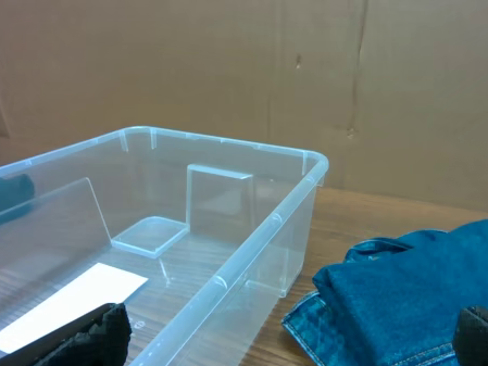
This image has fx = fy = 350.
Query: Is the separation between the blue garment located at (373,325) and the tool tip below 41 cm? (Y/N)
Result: Y
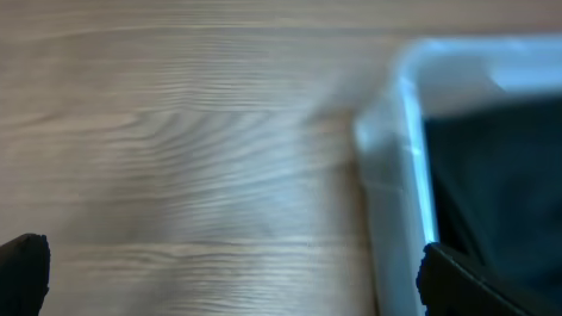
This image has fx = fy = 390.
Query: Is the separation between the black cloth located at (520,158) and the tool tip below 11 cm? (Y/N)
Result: N
